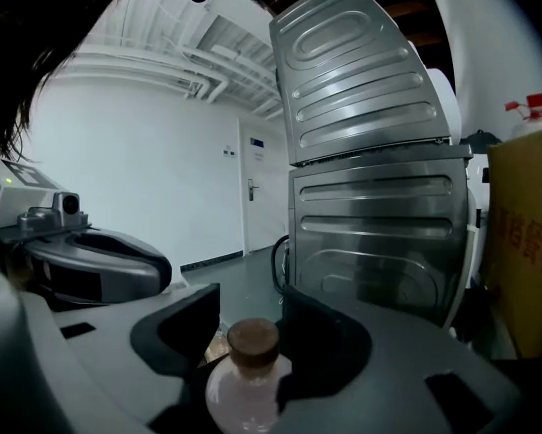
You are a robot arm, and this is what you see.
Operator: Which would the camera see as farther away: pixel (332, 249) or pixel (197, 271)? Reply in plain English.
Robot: The more distant is pixel (197, 271).
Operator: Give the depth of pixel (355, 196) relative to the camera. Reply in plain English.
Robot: Somewhere near 37.4cm.
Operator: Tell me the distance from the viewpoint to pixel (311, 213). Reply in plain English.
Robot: 46.6cm from the camera.
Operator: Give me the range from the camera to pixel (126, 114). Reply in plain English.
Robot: Somewhere near 94.2cm.
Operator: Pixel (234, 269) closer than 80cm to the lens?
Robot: no
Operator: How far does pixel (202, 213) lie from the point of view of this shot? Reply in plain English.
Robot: About 167.4cm from the camera.
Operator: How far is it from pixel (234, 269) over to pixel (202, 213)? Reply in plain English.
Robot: Roughly 76.8cm.
